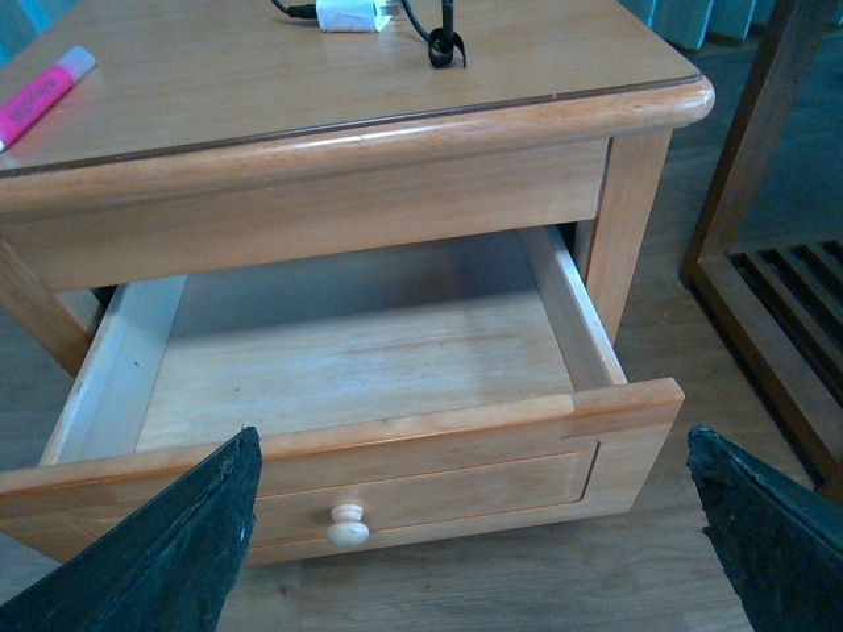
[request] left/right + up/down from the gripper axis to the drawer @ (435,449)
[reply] The gripper should go 2 mm to the left and 122 mm down.
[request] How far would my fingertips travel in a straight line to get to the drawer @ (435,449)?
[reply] Something like 176 mm.
